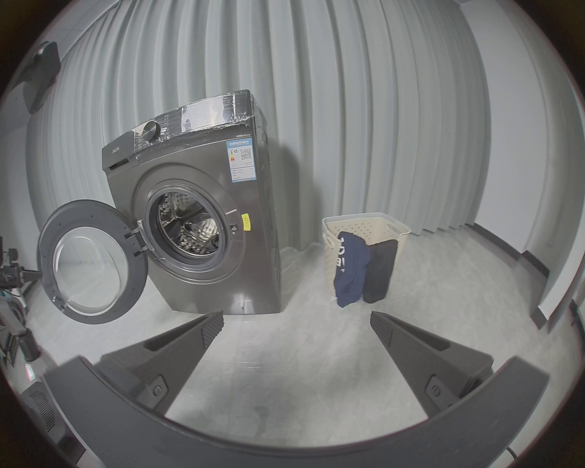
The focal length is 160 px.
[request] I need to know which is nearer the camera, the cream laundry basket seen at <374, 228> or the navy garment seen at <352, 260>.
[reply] the navy garment
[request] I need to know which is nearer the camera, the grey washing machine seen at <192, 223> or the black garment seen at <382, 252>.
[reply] the black garment
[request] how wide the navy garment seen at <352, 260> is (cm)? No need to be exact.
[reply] about 11 cm
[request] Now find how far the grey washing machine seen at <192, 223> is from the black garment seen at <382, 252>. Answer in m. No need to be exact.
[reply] about 0.94 m
